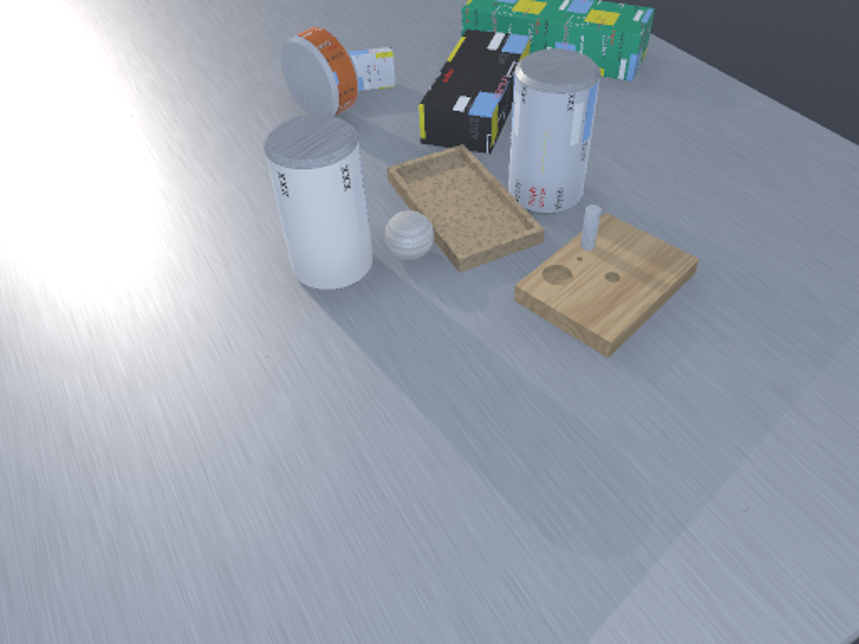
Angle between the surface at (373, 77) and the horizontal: 90 deg
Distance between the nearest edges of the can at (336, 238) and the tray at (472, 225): 5.4 cm
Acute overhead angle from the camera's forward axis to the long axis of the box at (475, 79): 20 deg
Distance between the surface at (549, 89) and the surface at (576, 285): 14.9 cm
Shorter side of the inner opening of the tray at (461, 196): 6.8 cm
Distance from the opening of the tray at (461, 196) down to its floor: 0.9 cm
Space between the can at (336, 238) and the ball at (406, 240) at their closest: 1.2 cm
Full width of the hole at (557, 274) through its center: 2.3 cm
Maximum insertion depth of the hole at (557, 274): 0.6 cm
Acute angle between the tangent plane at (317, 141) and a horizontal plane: 0 deg
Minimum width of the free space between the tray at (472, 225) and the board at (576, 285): 2.6 cm
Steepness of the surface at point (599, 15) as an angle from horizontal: 0 deg
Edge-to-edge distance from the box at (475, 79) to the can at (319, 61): 7.2 cm
